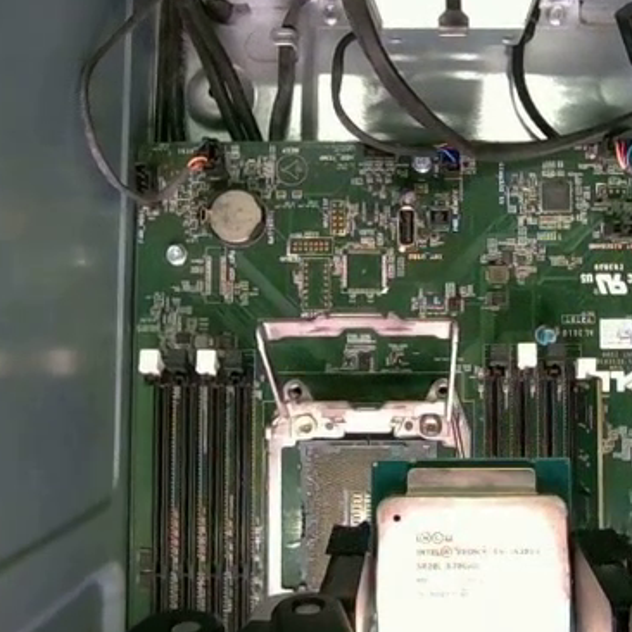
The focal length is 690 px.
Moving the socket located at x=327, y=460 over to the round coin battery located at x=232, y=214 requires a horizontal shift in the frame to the left.
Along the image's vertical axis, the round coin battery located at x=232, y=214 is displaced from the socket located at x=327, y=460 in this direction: up.
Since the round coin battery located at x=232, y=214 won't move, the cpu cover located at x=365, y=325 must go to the left in the image to meet it.
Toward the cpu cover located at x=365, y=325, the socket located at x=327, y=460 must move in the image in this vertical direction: up.
